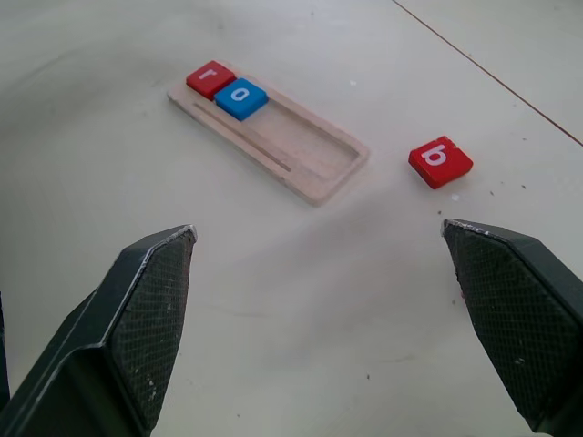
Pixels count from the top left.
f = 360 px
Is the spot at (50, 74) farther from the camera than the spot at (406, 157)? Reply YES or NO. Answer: YES
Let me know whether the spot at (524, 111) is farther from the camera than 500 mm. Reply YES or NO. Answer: NO
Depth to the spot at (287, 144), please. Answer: 257 mm, roughly.
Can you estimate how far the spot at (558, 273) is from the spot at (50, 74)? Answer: approx 407 mm
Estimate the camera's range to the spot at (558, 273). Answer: Around 66 mm.
